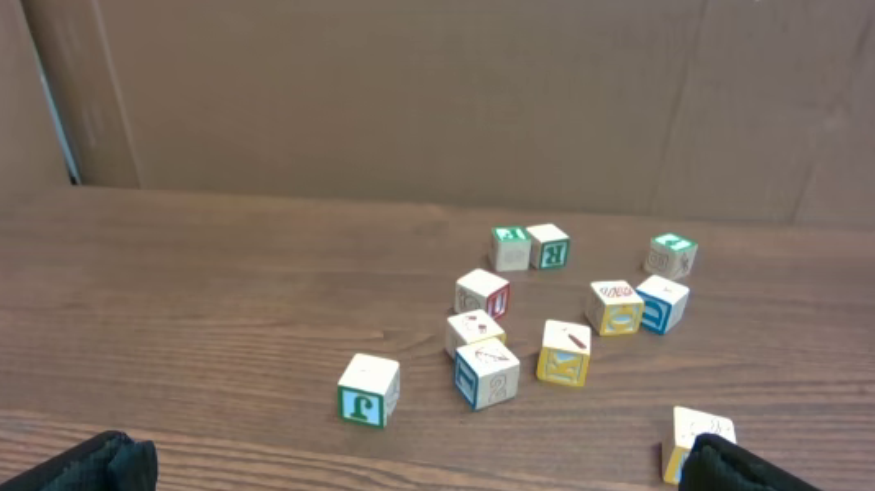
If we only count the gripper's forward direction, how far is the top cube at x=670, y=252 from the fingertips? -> Roughly 13.8 in ahead of the tips.
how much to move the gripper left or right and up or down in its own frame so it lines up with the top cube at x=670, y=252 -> Move 9.2 in to the right and 4.4 in down.
